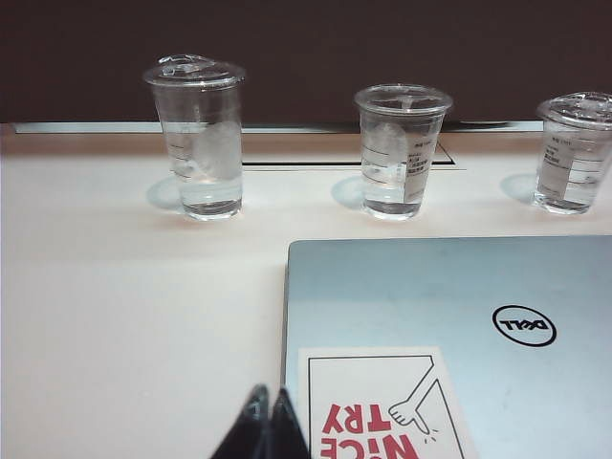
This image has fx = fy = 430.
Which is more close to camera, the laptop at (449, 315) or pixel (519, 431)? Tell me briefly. I'd say pixel (519, 431).
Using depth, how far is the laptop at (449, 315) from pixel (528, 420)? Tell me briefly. Just about 3.4 in.
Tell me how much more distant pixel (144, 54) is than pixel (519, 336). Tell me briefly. Looks like 14.0 in.
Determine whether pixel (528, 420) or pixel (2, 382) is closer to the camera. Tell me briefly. Pixel (528, 420), by the look of it.
